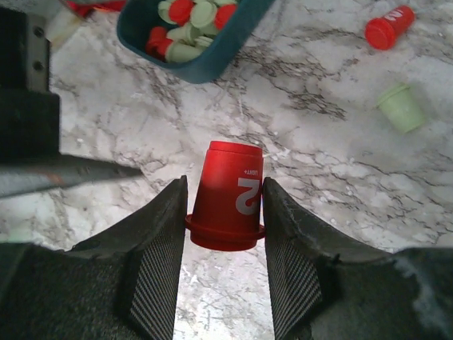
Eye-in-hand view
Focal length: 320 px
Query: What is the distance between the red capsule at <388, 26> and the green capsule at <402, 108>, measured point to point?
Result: It's about 8.8 centimeters.
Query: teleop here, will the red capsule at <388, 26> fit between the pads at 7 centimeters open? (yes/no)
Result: Yes.
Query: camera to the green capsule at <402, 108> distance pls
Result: Roughly 28.9 centimeters from the viewpoint.
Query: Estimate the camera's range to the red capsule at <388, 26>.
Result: Estimated at 31.2 centimeters.
